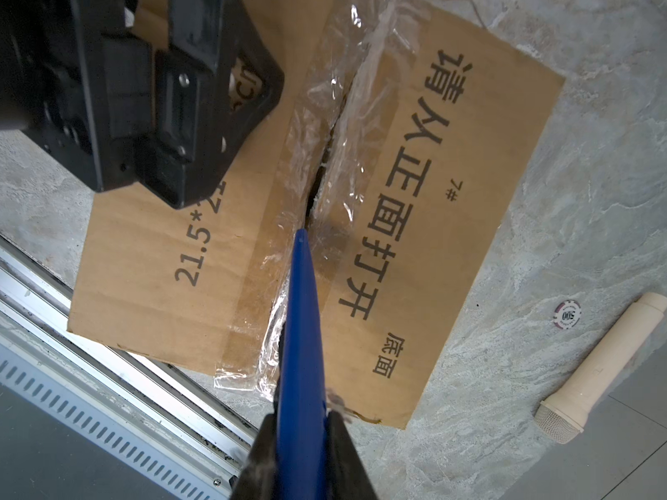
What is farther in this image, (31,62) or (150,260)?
(150,260)

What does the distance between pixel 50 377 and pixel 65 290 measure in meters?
0.102

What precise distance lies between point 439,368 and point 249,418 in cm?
26.9

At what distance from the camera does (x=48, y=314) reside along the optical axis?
274 mm

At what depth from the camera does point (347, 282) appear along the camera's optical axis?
16.3 cm

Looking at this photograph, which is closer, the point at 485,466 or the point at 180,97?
the point at 180,97

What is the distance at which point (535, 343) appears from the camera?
438 millimetres

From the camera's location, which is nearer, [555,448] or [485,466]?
[485,466]

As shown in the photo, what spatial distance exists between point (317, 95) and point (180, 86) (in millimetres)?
76

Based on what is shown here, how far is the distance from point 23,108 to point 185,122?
0.050m

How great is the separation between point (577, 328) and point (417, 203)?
0.435 m

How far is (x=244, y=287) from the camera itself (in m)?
0.154

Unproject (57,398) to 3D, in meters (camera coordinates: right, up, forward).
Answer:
(-0.333, -0.167, 0.285)

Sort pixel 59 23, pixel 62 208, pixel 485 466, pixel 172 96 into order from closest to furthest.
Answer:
pixel 59 23, pixel 172 96, pixel 62 208, pixel 485 466

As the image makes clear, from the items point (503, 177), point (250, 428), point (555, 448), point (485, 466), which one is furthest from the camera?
point (555, 448)

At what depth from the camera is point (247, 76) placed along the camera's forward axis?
0.138m

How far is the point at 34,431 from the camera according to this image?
282 millimetres

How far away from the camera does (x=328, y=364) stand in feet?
0.553

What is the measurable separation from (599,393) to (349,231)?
48.3cm

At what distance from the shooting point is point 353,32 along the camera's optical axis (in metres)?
0.145

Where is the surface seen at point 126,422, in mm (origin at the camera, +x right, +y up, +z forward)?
(-260, -203, 309)

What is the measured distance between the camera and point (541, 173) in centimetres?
39.7

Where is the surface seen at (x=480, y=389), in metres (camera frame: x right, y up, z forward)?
(0.210, -0.192, 0.429)
